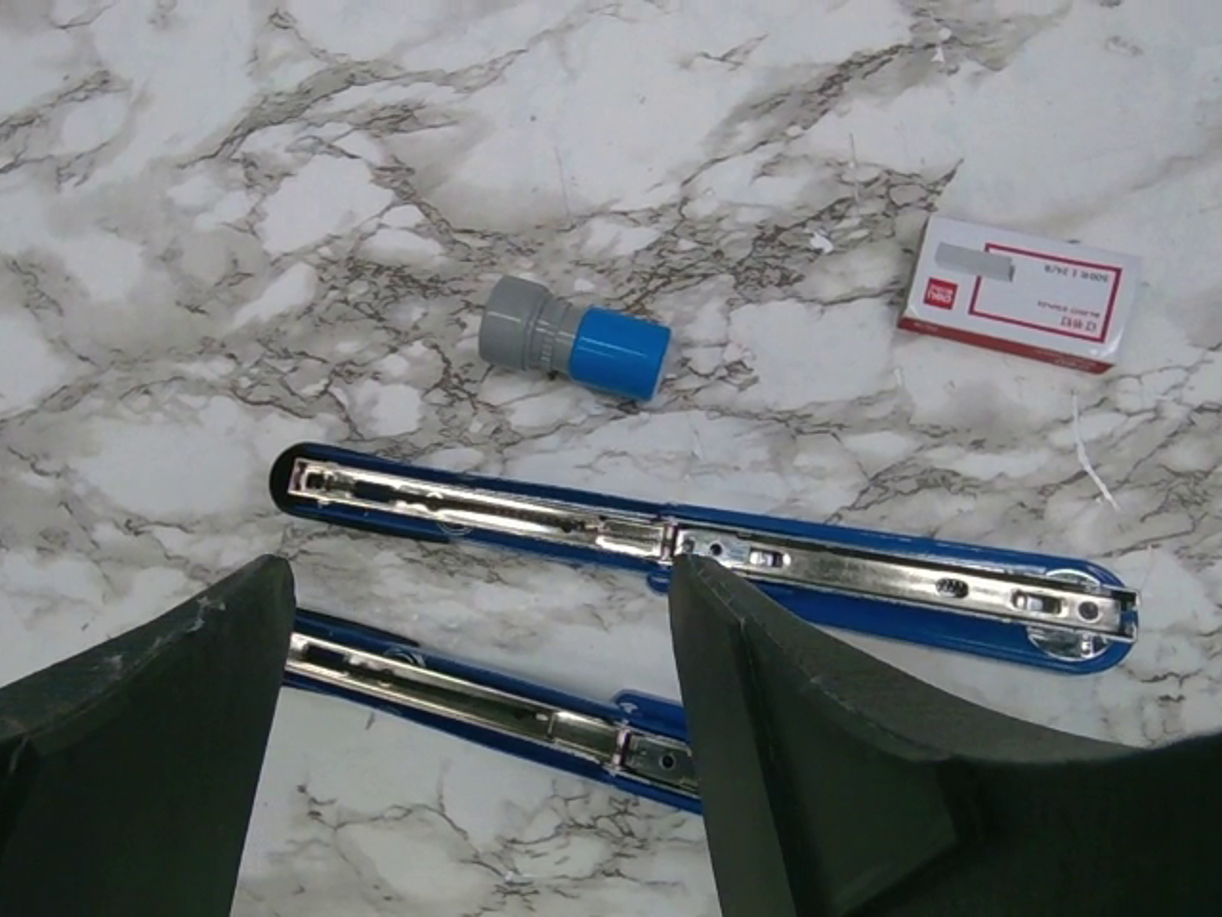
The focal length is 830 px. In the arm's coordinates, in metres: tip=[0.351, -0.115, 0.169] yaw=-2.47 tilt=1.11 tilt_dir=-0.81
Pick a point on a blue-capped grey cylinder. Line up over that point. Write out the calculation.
Blue-capped grey cylinder: at (548, 335)
Going straight down, the gripper lands at: (579, 618)
Error right in the picture ~ -0.005 m
Error up in the picture ~ 0.096 m
Picture right, in the arm's axes = (cos(yaw), sin(yaw)) = (cos(-2.47), sin(-2.47)) = (-0.783, -0.622)
Picture up, in the arm's axes = (-sin(yaw), cos(yaw)) = (0.622, -0.783)
Move = error right * picture right + error up * picture up = -0.005 * (-0.783, -0.622) + 0.096 * (0.622, -0.783) = (0.064, -0.072) m
New position = tip + move = (0.351, -0.115) + (0.064, -0.072) = (0.415, -0.187) m
Length of the move = sqrt(0.064**2 + (-0.072)**2) = 0.096 m
Lined up before moving (within 0.02 m)? 0.096 >= 0.02, so no
